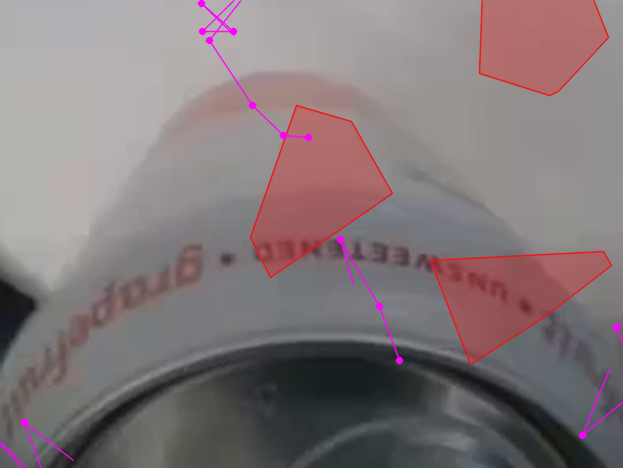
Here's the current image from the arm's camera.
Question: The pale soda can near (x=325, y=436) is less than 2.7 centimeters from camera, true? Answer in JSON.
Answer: {"answer": false}

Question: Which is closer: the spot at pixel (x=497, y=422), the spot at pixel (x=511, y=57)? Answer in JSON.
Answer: {"answer": "spot at pixel (x=497, y=422)"}

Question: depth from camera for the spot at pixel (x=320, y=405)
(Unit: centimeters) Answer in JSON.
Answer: {"answer_cm": 6.4}

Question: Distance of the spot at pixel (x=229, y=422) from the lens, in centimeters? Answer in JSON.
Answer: {"answer_cm": 6.3}

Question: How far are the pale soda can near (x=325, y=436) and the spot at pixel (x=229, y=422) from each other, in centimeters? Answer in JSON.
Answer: {"answer_cm": 0.8}

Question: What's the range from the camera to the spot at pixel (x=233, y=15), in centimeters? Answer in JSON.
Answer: {"answer_cm": 23.4}

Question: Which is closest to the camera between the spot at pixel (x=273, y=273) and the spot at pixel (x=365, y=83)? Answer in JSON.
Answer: {"answer": "spot at pixel (x=273, y=273)"}

